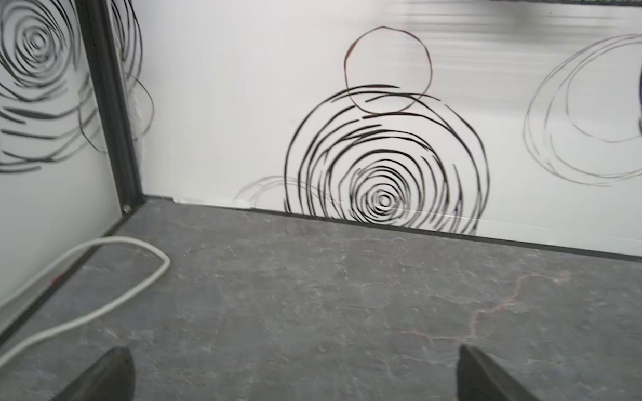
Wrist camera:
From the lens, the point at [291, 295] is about 417 millimeters away.
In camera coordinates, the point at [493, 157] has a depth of 527 millimeters.
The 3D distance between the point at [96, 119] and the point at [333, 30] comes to 381 millimeters.
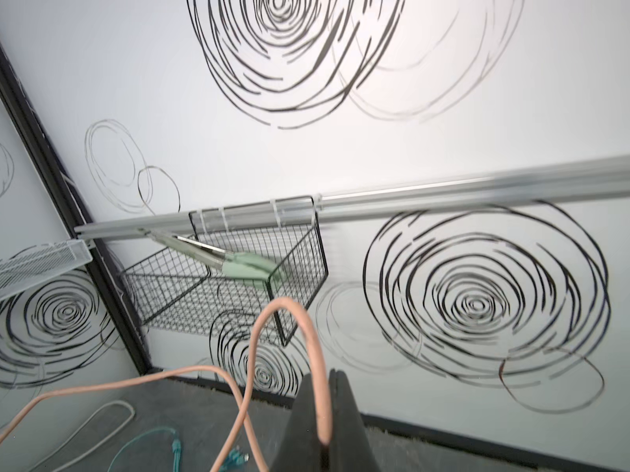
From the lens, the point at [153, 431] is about 606 millimeters away.
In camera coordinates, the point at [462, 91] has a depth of 305 millimeters.
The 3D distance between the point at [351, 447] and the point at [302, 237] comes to 368 millimeters.
